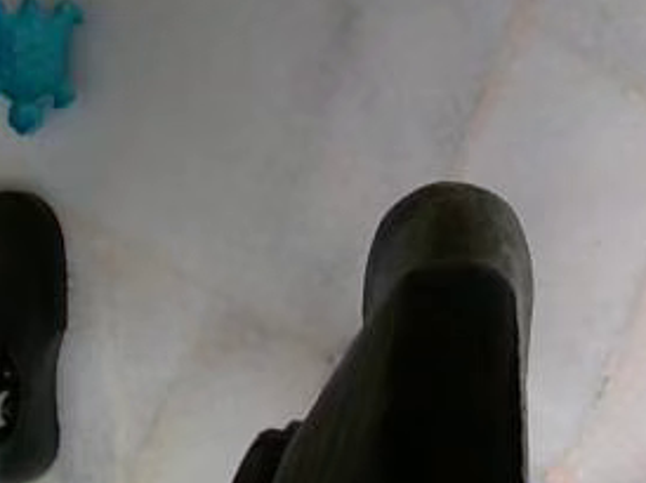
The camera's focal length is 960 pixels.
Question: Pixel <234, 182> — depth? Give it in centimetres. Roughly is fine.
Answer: 66 centimeters

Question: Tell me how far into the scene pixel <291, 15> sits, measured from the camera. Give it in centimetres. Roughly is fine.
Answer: 64 centimeters

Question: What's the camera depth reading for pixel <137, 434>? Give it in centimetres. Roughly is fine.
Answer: 68 centimeters

